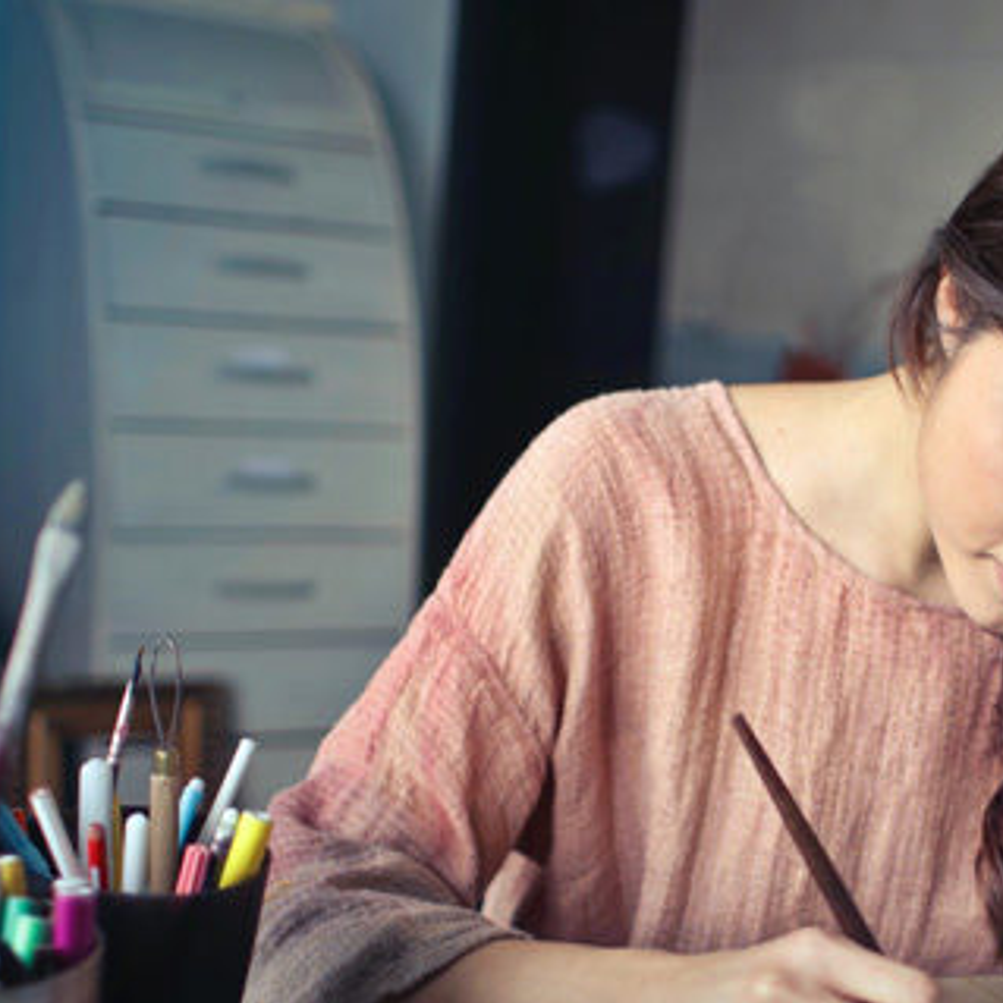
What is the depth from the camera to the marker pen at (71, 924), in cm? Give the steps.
Opposite edges: (72, 879), (73, 960)
Physical size across the line of sight ≈ 2.8 cm
Size in pixels = sqrt((73 - 72)^2 + (960 - 879)^2) = 81 px
Focal length ≈ 1930 px
Distance = focal length * physical size / size in pixels = 1930 * 2.8 / 81 = 66.7 cm
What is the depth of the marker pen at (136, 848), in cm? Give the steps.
Opposite edges: (137, 812), (134, 894)
Physical size across the line of sight ≈ 3.3 cm
Size in pixels = sqrt((137 - 134)^2 + (894 - 812)^2) = 82 px
Distance = focal length * physical size / size in pixels = 1930 * 3.3 / 82 = 77.7 cm
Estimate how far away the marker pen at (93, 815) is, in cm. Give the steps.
Opposite edges: (99, 756), (99, 888)
Physical size across the line of sight ≈ 5.5 cm
Size in pixels = 888 - 756 = 132 px
Distance = focal length * physical size / size in pixels = 1930 * 5.5 / 132 = 80.4 cm
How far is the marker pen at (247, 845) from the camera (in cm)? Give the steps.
Opposite edges: (257, 811), (232, 888)
Physical size across the line of sight ≈ 3.3 cm
Size in pixels = sqrt((257 - 232)^2 + (888 - 811)^2) = 81 px
Distance = focal length * physical size / size in pixels = 1930 * 3.3 / 81 = 78.6 cm
